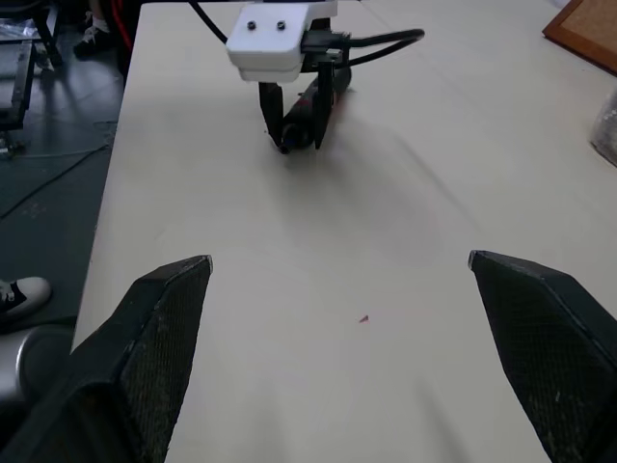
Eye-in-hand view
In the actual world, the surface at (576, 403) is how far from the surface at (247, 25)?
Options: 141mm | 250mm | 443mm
250mm
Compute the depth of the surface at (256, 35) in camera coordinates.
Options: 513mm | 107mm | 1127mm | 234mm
234mm
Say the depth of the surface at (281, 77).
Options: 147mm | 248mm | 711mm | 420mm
248mm
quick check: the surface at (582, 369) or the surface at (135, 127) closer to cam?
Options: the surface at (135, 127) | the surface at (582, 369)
the surface at (582, 369)
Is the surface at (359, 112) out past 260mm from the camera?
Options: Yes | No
Yes
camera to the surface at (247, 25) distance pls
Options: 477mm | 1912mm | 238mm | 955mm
238mm
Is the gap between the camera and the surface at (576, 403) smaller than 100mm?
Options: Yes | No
Yes
